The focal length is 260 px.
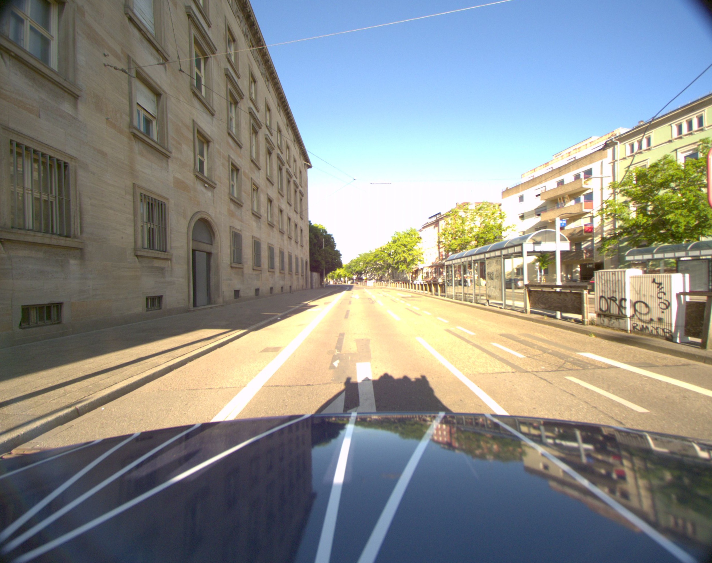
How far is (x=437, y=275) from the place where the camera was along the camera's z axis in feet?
195

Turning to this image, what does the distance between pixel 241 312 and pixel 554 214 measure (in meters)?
38.3

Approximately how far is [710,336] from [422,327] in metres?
5.80

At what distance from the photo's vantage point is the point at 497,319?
973cm

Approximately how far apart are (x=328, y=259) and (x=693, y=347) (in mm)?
51649

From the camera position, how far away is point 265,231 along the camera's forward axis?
21.4 m

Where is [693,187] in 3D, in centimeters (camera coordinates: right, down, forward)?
(2570, -715, 1996)

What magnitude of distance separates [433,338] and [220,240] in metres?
12.4

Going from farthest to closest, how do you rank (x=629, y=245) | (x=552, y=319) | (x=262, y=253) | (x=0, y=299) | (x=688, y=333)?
(x=629, y=245) > (x=262, y=253) > (x=552, y=319) > (x=0, y=299) > (x=688, y=333)

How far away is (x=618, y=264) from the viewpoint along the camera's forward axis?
2798 cm

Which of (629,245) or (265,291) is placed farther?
(629,245)

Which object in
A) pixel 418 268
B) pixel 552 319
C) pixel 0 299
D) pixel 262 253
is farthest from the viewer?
pixel 418 268

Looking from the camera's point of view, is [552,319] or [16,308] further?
[552,319]

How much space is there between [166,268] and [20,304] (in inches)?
179

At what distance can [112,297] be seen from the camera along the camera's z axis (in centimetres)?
788

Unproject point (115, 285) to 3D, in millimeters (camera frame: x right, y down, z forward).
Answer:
(-7454, 135, 7986)

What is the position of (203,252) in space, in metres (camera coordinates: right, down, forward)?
(-7.73, -1.47, 13.07)

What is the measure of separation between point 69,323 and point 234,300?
900 centimetres

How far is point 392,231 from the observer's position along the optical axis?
222ft

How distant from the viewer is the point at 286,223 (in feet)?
91.3

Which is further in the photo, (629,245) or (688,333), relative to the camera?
(629,245)

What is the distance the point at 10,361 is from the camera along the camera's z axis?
16.6 ft

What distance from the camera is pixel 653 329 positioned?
540cm
